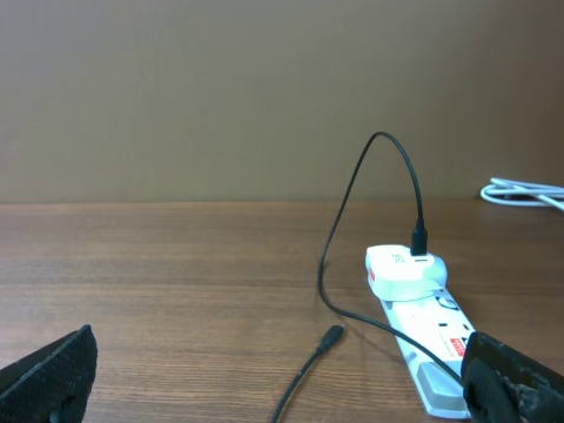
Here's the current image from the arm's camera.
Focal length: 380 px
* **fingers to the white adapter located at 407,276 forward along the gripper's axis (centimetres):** 21
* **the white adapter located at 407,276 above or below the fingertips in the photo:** above
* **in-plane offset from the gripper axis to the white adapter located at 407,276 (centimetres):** right: 11, then down: 12
